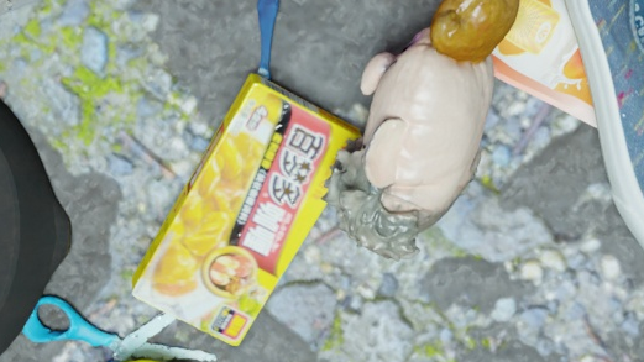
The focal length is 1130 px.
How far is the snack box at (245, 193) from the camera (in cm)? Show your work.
Edge pixels: (308, 103), (182, 322)
Physical span ~ 15.1 cm
Span in the image = sqrt((308 - 182)**2 + (322 - 103)**2) = 253 px
Distance = focal length * physical span / span in the image = 1130 * 15.1 / 253 = 67.4 cm
